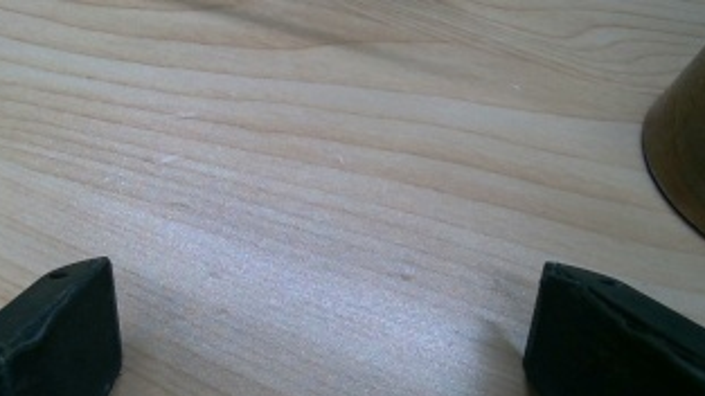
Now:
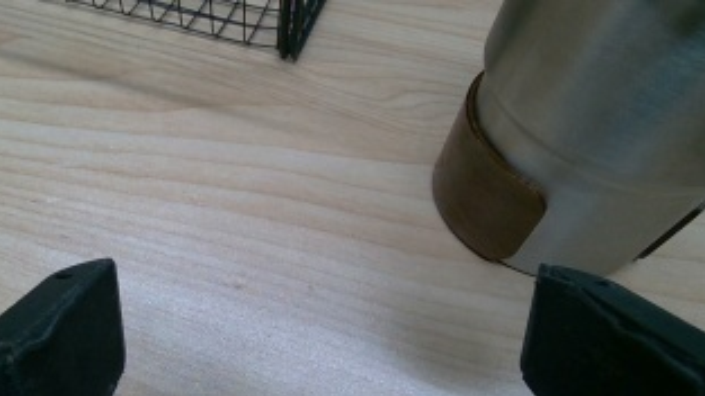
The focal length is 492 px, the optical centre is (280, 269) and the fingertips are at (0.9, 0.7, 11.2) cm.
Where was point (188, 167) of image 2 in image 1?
[328, 121]
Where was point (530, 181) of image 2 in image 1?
out of view
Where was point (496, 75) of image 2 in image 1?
out of view
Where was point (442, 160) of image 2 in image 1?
[664, 119]
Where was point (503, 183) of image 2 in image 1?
out of view
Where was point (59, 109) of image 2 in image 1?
[166, 46]
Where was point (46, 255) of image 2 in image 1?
[164, 228]
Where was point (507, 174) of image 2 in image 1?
out of view
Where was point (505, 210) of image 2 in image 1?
out of view
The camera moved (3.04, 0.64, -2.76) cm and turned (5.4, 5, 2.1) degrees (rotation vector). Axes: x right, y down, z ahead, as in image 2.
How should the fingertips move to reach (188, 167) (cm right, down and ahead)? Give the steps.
Same point in image 1: (328, 121)
Lens distortion: small
Without the rotation = (328, 121) rotated by (-5.4, -5, -2.1) degrees = (280, 170)
Parallax in x = 280 - 188 = 92 px
Pixels from centre = 280 - 280 = 0 px
Depth = (focal length * move right - pixels from centre * move ahead) / parallax = (492 * 3.04 - 0 * (-2.76)) / 92 = (1495.68 - 0) / 92 = 1495.68 / 92 = 16.3 cm
Right of the camera = (x - centre x) * depth / focal length = (188 - 280) * 16.3 / 492 = -3.0 cm
Down from the camera = (y - centre y) * depth / focal length = (167 - 269) * 16.3 / 492 = -3.4 cm
From the fingertips = (right, down, depth) - fingertips = (-3.0, -3.4, 16.3) - (0.9, 0.7, 11.2) = (-3.9, -4.1, 5.1) cm
Between the fingers? no
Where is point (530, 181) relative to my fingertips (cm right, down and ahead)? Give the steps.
Same point in image 1: out of view, so can't triangulate
Depth by eye ~ 12.2 cm
Right of the camera = (x - centre x) * depth / focal length = (530 - 280) * 12.2 / 492 = 6.2 cm
Down from the camera = (y - centre y) * depth / focal length = (181 - 269) * 12.2 / 492 = -2.2 cm
From the fingertips = (right, down, depth) - fingertips = (6.2, -2.2, 12.2) - (0.9, 0.7, 11.2) = (5.3, -2.9, 1.0) cm
Between the fingers? no
